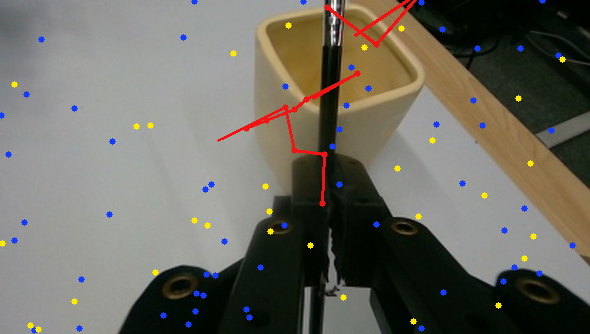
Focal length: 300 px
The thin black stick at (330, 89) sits nine centimetres from the camera.
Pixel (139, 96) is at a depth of twenty-eight centimetres.
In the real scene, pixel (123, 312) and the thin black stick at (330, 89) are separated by twenty centimetres, point to point.
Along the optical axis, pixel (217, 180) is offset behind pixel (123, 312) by five centimetres.
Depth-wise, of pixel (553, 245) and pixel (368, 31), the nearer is pixel (368, 31).
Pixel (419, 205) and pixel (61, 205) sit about twenty-eight centimetres from each other.
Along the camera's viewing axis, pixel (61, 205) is twenty-two centimetres out.
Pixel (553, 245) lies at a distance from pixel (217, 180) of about twenty-eight centimetres.
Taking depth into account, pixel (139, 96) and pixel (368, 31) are twenty-one centimetres apart.
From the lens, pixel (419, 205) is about twenty-six centimetres away.
